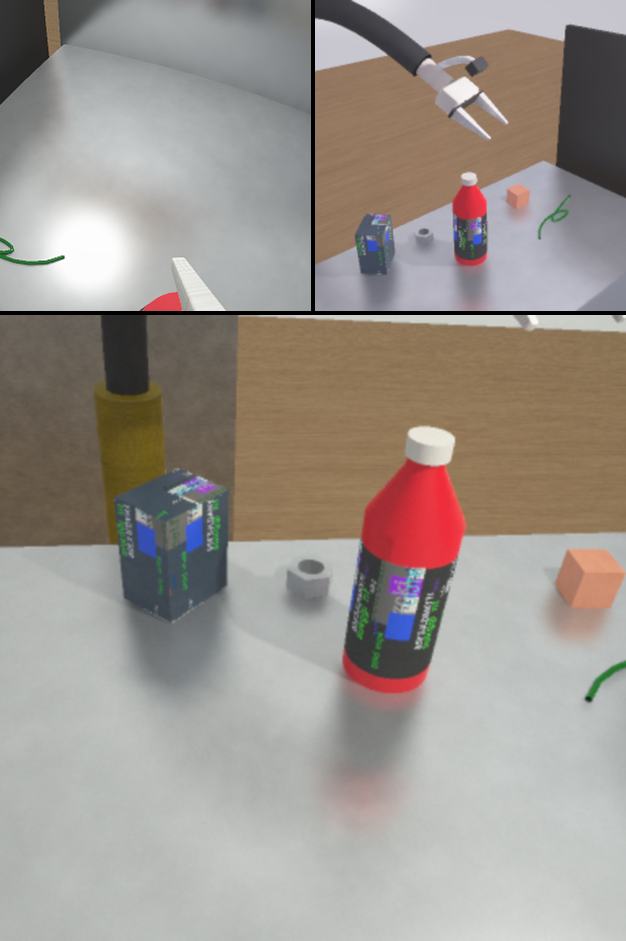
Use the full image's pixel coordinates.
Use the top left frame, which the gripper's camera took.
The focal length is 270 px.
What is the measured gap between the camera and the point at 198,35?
0.610 m

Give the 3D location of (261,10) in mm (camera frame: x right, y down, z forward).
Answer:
(253, -316, 522)

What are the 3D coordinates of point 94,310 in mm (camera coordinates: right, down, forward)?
(-72, 208, 313)

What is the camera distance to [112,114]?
549mm

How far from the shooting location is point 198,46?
0.631 m

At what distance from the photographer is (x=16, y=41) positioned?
58.8 centimetres

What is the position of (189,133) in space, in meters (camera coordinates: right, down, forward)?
(0.070, -0.044, 0.550)

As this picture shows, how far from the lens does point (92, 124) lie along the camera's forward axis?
52.2cm

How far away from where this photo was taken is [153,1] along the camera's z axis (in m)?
0.568

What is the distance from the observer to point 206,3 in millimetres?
544

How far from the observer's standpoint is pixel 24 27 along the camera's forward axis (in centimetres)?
59.8

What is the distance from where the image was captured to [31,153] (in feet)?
1.481
